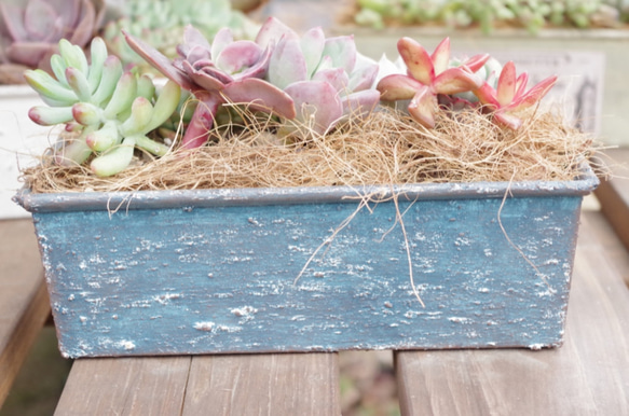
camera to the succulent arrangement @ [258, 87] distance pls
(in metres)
about 0.373m

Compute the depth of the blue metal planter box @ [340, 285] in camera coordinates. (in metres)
about 0.388m

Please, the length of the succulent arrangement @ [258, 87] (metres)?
about 0.201m

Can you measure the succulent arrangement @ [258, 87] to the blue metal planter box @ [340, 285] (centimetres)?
about 8.1cm

